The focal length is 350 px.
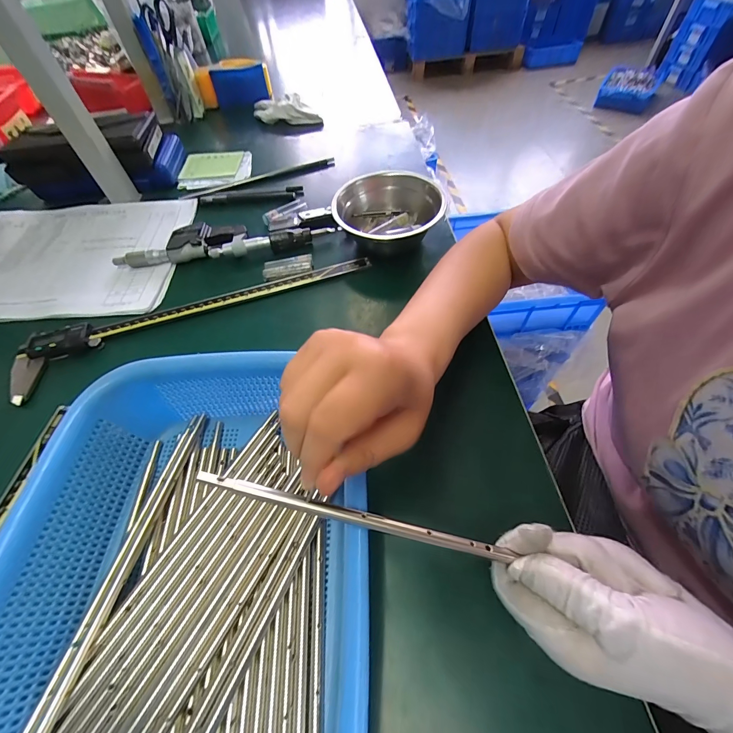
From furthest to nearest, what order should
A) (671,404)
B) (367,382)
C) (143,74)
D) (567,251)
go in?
(143,74) → (567,251) → (671,404) → (367,382)

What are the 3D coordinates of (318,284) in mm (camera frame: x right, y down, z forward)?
(-54, -93, 393)

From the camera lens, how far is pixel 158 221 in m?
0.47

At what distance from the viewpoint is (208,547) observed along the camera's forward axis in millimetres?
241

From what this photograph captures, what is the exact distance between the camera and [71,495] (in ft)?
0.84

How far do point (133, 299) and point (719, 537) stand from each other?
53.3 cm

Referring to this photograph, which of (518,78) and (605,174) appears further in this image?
(518,78)

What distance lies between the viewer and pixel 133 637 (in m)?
0.22

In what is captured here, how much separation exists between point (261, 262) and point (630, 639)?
1.476 feet

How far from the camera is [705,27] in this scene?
163.6cm

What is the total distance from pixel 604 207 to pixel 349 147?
472 mm

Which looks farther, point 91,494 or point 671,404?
point 91,494

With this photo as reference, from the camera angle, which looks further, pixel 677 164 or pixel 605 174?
pixel 605 174

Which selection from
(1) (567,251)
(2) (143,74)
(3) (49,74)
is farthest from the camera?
(2) (143,74)

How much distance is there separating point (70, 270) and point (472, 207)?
1993mm

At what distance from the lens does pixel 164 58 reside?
1.895 feet

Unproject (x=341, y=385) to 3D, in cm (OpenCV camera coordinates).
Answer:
(-1.1, 0.9, 15.5)

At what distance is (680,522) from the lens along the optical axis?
22.0 cm

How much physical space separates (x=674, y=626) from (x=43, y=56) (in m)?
0.67

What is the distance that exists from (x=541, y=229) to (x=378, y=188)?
240 millimetres

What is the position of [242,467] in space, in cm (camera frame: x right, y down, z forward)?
(-9.6, 7.9, 27.0)

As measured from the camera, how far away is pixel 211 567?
0.23m

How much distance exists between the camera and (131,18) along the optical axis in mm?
518
